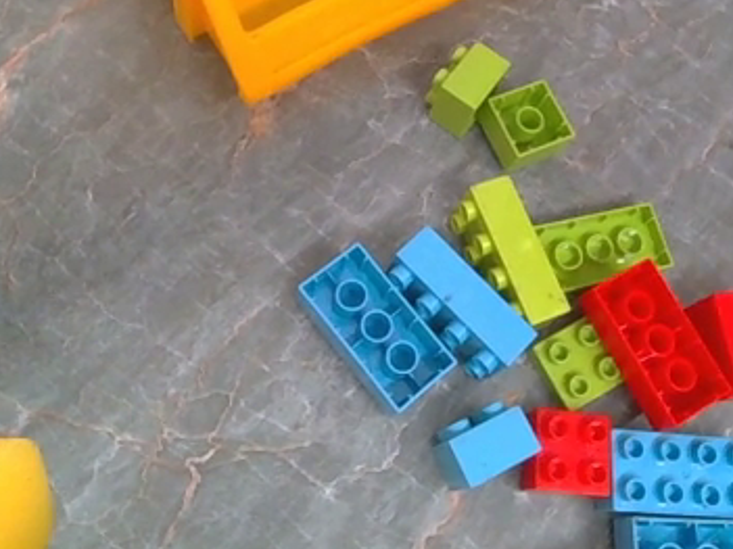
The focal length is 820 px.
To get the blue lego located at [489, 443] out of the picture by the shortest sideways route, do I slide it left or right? right
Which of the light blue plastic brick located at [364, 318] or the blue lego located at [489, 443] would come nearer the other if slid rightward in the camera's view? the light blue plastic brick
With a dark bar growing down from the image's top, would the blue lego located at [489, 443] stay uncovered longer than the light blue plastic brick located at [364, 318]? yes
